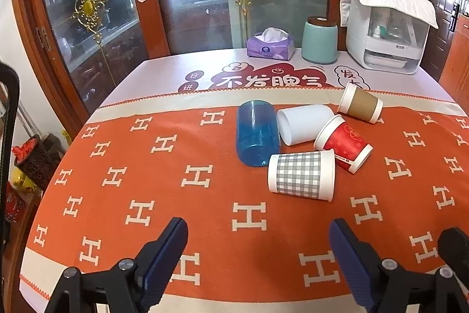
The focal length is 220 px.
[request] Which is farther from the spot the photo was taken from, the teal canister or the white cup @ (301, 125)?
[A] the white cup
[B] the teal canister
[reply] [B] the teal canister
[request] How far does the blue plastic cup @ (257, 140) lie from the point of view of this shot?
[A] 0.186 meters
[B] 0.324 meters
[C] 0.563 meters
[reply] [B] 0.324 meters
[request] Looking at the blue plastic cup @ (257, 140), how wide is it?
[A] 0.015 meters
[B] 0.139 meters
[C] 0.067 meters
[D] 0.032 meters
[reply] [C] 0.067 meters
[request] Estimate how far from the lens the brown cup @ (357, 104) is.
[A] 0.395 meters
[B] 0.596 meters
[C] 0.899 meters
[D] 0.262 meters
[reply] [A] 0.395 meters
